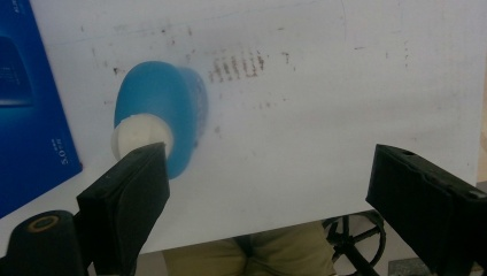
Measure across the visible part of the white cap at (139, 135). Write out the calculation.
Physical size ~ 3.2 cm
Endpoints: (112, 138), (171, 133)
Size in the image = sqrt((171 - 112)**2 + (138 - 133)**2) = 59 px
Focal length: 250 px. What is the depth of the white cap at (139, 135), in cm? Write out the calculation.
Depth = focal length * physical size / size in the image = 250 * 3.2 / 59 = 13.6 cm
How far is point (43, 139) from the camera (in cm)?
27.0
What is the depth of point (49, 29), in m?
0.290
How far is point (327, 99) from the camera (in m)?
0.336
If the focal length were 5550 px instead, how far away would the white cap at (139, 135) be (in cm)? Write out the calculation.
Depth = focal length * physical size / size in the image = 5550 * 3.2 / 59 = 301.0 cm
